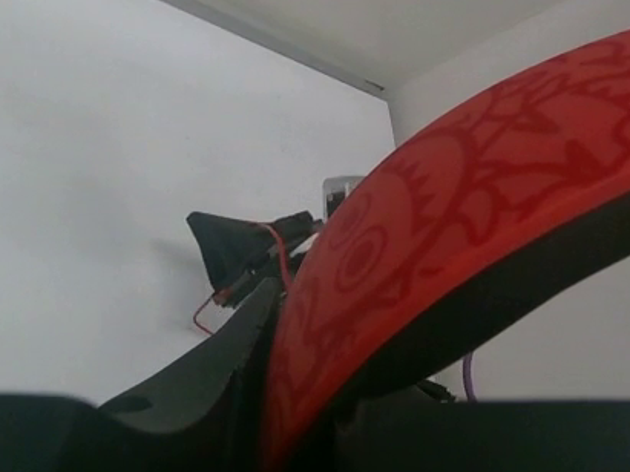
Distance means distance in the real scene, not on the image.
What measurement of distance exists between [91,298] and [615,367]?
2.169 ft

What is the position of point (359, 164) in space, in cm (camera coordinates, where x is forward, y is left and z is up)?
(96.8, -7.1, 11.5)

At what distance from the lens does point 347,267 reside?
7.9 centimetres

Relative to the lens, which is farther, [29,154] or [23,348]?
[29,154]

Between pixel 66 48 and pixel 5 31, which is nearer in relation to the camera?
pixel 5 31

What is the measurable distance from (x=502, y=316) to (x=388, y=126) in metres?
1.03

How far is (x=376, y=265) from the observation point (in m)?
0.07

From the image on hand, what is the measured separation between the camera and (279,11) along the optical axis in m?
0.84

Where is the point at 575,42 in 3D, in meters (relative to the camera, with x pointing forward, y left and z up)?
(0.871, -0.384, 0.286)

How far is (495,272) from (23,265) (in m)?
0.55

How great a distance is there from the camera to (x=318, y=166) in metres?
0.89

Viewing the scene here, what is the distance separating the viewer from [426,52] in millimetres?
993

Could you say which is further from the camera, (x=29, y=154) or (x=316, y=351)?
(x=29, y=154)

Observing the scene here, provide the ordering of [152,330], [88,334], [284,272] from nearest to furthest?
[284,272] → [88,334] → [152,330]

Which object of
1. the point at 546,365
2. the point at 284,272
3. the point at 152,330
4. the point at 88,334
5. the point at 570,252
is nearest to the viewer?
the point at 570,252

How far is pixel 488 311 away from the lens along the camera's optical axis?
67 mm

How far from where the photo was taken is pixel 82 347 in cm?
55.8

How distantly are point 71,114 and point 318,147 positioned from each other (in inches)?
15.11

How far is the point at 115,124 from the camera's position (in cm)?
64.8

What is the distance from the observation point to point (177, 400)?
7.1 centimetres

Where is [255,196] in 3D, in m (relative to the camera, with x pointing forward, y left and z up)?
(0.777, 0.077, 0.051)

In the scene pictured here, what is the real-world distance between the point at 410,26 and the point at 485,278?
92.0 cm
